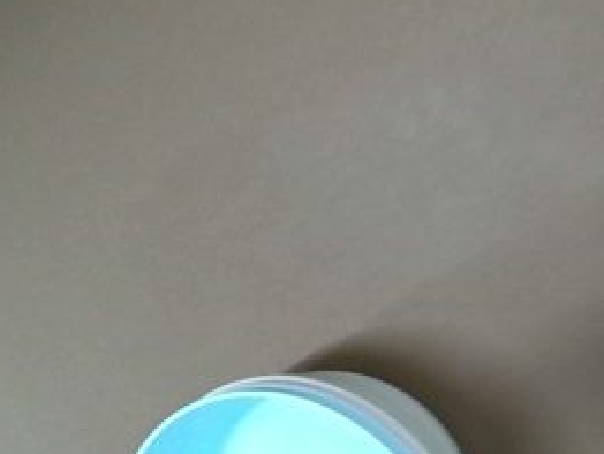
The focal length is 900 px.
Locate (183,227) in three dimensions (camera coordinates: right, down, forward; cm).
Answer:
(-4.5, 0.0, 35.6)

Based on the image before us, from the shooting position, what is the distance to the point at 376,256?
322 mm

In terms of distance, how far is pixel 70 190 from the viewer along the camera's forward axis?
37.7 cm

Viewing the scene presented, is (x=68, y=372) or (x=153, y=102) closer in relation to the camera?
(x=153, y=102)

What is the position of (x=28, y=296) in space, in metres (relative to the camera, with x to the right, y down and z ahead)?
(-0.113, 0.029, 0.393)

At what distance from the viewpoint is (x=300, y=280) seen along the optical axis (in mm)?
336

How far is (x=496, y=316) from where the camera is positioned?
305mm

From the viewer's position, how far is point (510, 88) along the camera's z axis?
29.3cm

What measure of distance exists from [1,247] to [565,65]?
247 millimetres

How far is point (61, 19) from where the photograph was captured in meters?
0.369

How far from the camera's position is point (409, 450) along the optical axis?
0.277m

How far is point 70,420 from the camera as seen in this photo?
0.392 metres

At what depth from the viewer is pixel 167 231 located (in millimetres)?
359

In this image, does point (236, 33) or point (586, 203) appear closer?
point (586, 203)

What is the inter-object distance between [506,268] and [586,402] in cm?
5.3

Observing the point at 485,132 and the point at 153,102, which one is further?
the point at 153,102

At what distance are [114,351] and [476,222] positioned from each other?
163mm

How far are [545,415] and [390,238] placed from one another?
0.083 meters

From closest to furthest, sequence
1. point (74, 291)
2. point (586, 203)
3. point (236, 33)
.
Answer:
point (586, 203) → point (236, 33) → point (74, 291)

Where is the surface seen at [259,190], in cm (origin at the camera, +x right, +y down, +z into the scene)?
(-1.5, -1.4, 33.9)

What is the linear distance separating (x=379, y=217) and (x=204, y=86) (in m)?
0.085

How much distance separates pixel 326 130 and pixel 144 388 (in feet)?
0.436

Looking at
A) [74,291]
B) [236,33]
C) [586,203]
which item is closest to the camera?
[586,203]
